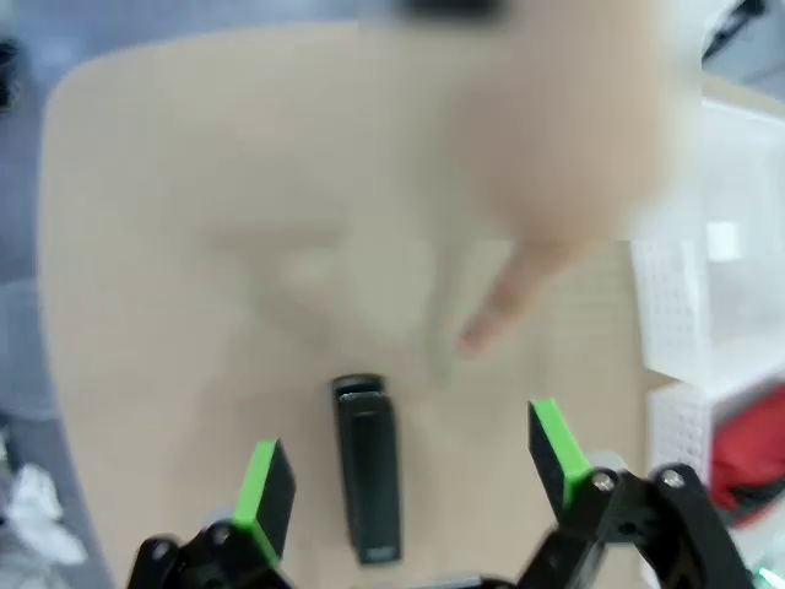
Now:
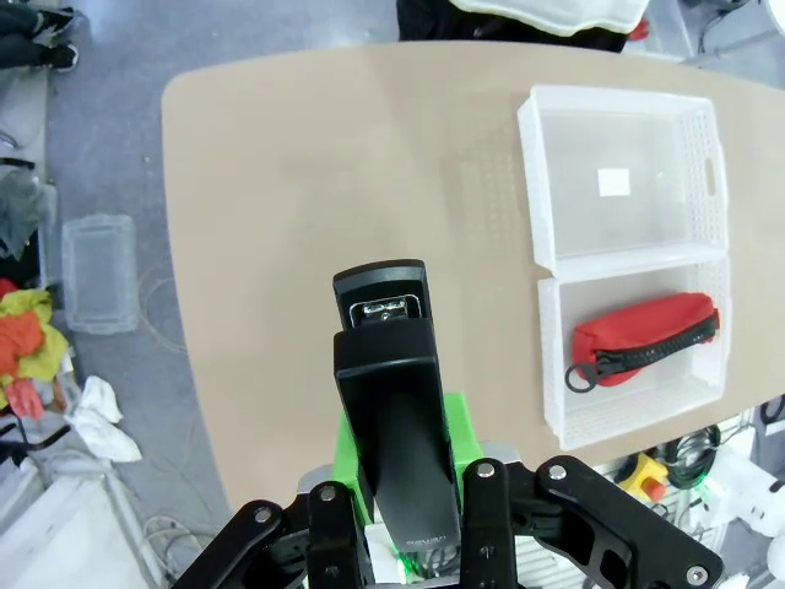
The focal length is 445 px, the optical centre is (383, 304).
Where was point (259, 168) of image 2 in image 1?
[223, 203]
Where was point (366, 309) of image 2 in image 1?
moved
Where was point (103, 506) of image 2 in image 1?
out of view
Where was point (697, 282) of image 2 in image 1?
out of view
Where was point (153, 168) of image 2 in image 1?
hidden
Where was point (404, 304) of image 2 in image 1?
moved
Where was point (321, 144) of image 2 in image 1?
[342, 161]
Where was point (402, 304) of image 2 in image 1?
moved
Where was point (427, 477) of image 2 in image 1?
moved
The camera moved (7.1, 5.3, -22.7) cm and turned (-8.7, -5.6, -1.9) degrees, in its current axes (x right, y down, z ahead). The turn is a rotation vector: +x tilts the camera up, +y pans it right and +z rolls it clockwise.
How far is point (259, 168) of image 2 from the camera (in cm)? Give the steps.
Same point in image 1: (223, 203)
Lens distortion: too large to triangulate
Depth by eye ~ 45.4 cm
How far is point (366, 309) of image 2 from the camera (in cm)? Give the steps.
Same point in image 1: it moved, so can't triangulate
Depth by eye ~ 14.1 cm
